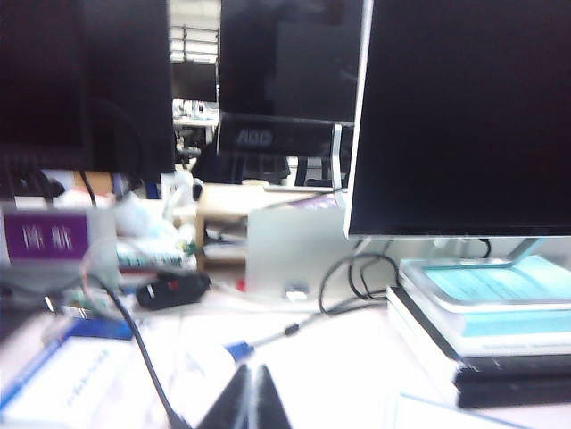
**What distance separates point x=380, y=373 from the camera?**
0.524 m

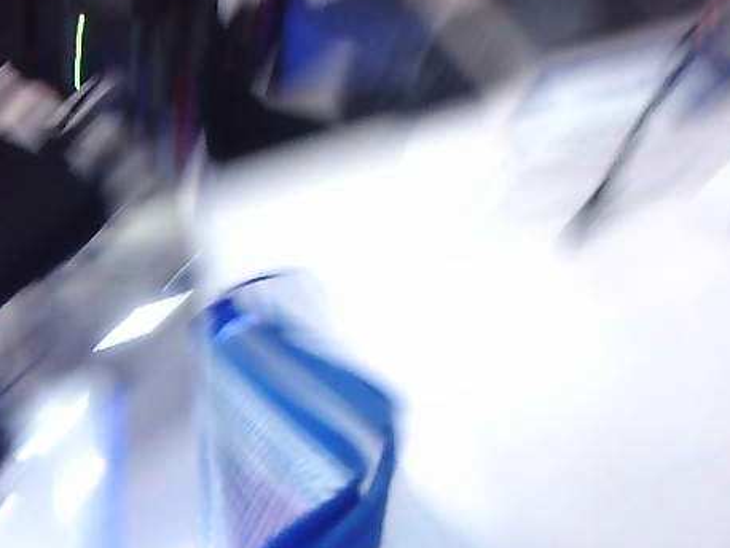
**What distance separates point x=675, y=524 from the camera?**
0.384 m

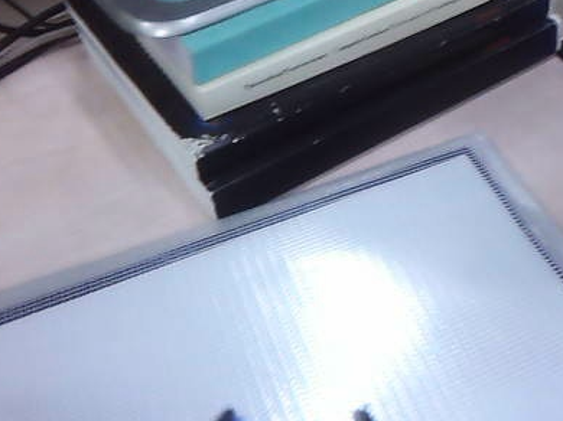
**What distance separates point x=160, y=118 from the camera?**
0.395 m

